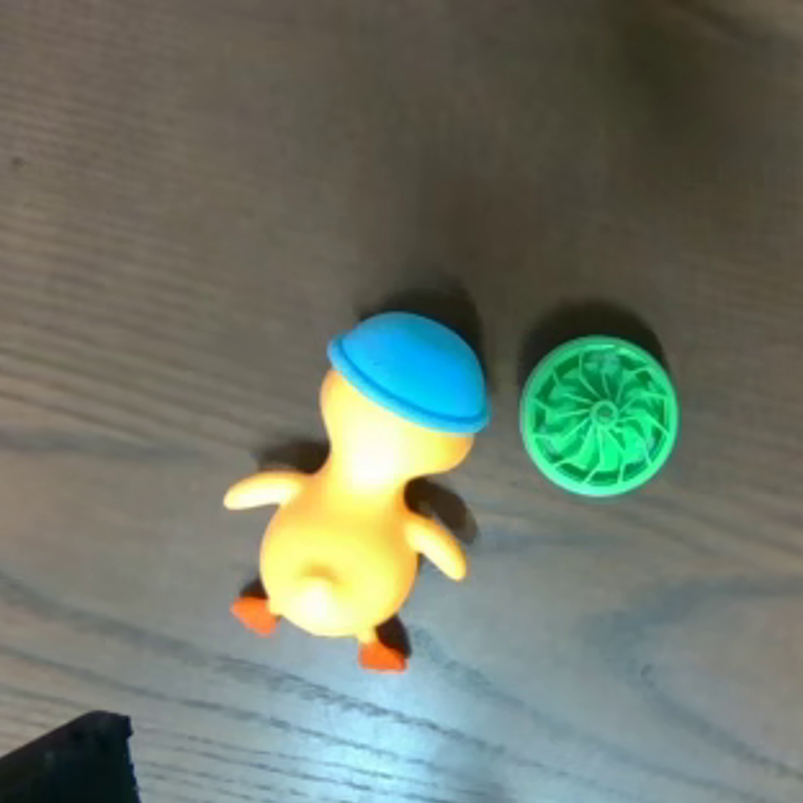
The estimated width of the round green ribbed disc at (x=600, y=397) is 5.1cm.
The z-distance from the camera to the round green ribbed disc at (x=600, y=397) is 26.9cm.
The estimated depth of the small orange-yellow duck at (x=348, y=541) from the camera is 25.4cm.
